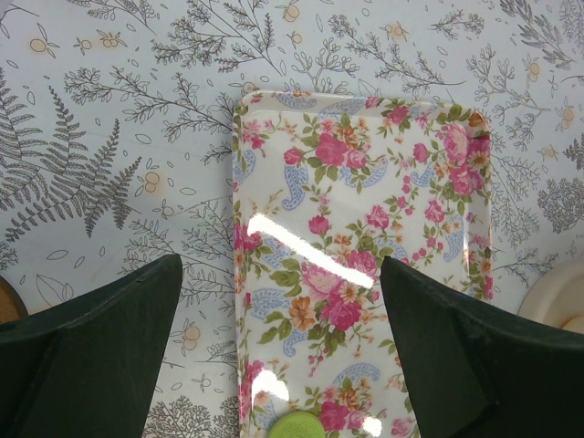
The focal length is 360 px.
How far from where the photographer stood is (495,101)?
31.7 cm

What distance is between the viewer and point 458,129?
0.302 metres

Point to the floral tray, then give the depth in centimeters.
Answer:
(366, 182), 27.8 centimeters

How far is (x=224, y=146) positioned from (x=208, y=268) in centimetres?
8.7

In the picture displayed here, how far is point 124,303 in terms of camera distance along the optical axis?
97mm

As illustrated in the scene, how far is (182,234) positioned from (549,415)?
8.65 inches

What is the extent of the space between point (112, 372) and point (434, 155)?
0.925ft

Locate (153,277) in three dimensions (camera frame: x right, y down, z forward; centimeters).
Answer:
(-4.4, 1.8, 11.9)

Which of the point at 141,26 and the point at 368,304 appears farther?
the point at 368,304

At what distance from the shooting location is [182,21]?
0.805 feet

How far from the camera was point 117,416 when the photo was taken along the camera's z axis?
9.4cm

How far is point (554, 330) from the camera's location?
0.076 metres

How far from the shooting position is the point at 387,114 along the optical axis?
0.923ft

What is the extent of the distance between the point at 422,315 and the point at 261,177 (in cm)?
17.3

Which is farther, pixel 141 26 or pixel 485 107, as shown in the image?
pixel 485 107

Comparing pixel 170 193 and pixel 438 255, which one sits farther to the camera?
pixel 438 255

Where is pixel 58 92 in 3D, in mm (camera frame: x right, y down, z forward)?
(-144, -83, 225)

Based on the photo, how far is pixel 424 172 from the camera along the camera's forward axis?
0.961 feet
